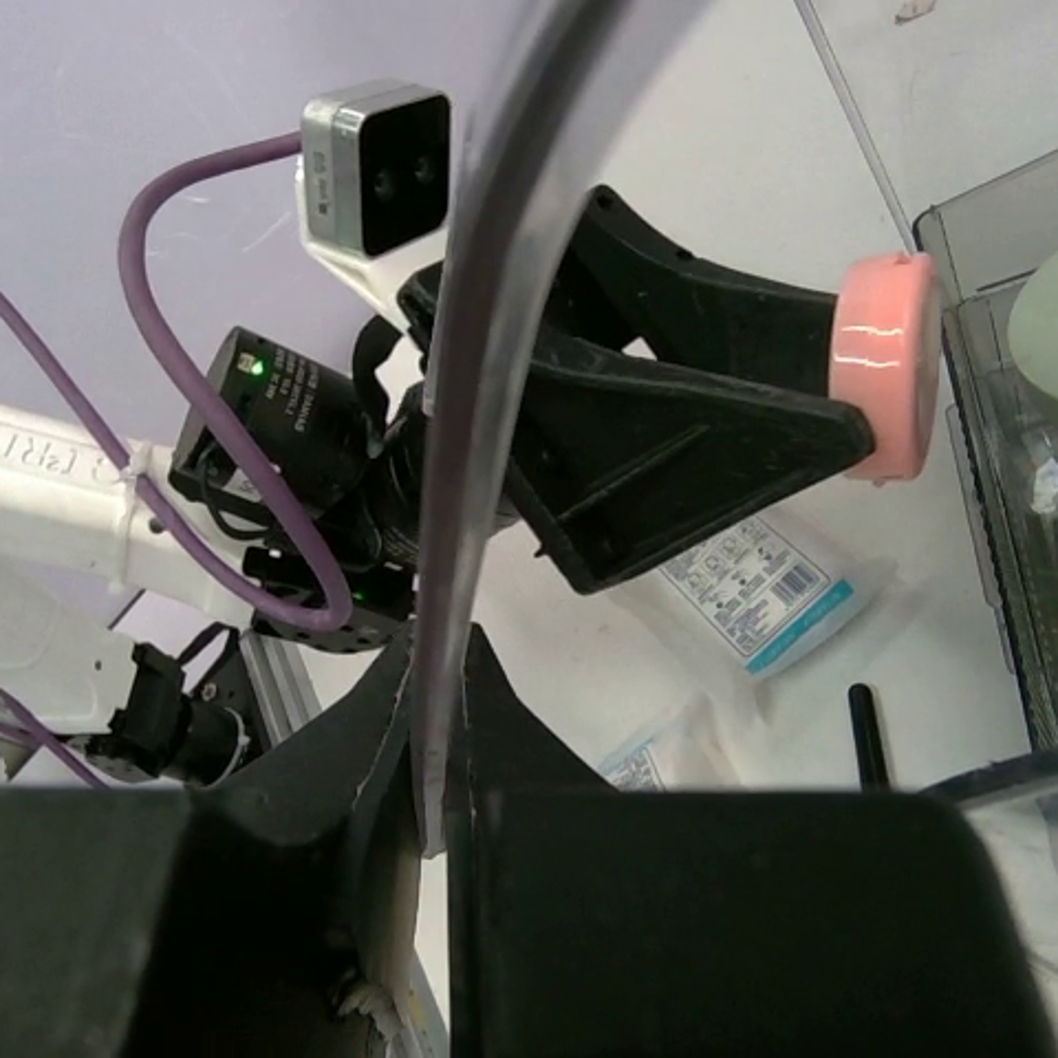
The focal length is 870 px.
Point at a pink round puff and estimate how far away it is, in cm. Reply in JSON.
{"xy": [884, 351], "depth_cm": 19.2}
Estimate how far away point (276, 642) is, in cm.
73.5
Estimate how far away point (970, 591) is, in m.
0.394
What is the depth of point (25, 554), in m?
0.369
